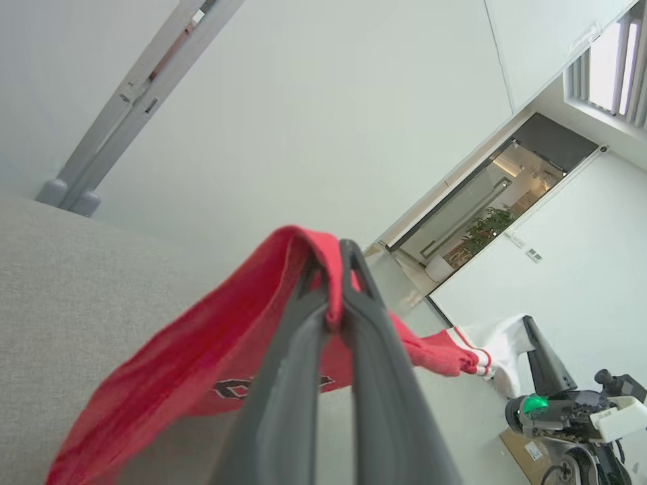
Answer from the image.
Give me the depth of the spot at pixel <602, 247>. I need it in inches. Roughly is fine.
128
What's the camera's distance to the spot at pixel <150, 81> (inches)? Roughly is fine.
25
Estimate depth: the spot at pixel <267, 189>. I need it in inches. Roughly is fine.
37
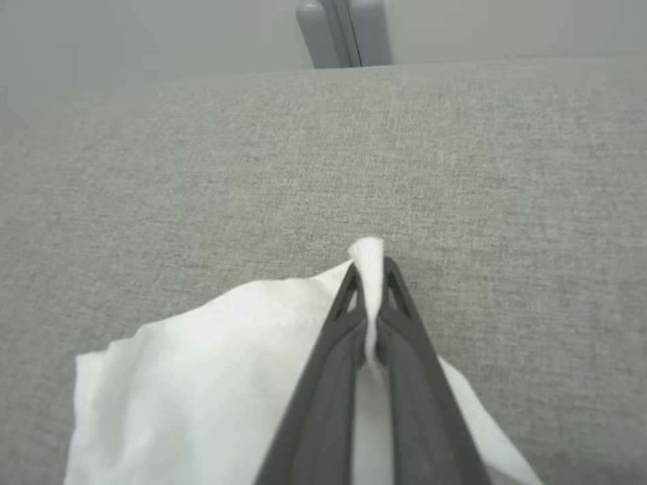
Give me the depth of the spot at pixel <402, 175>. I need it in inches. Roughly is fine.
6
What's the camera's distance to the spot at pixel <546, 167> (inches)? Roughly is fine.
5
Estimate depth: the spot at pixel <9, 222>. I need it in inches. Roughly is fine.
7
